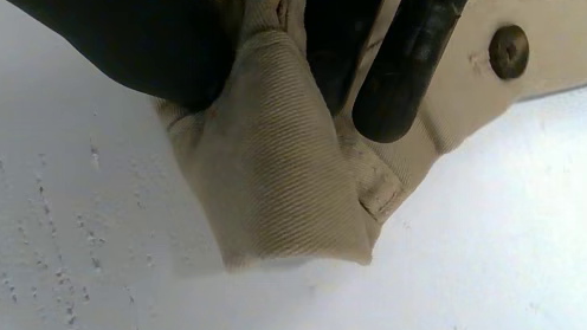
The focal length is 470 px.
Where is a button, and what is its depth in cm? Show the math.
Position in the image: (508, 49)
Edge pixels: (508, 25), (508, 78)
Apparent span = 78 - 25 = 53 px
Physical span ~ 2.2 cm
Depth = focal length * physical span / apparent span = 470 * 2.2 / 53 = 19.5 cm
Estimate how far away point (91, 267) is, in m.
0.108
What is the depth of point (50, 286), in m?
0.104
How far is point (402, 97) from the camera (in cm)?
11.5
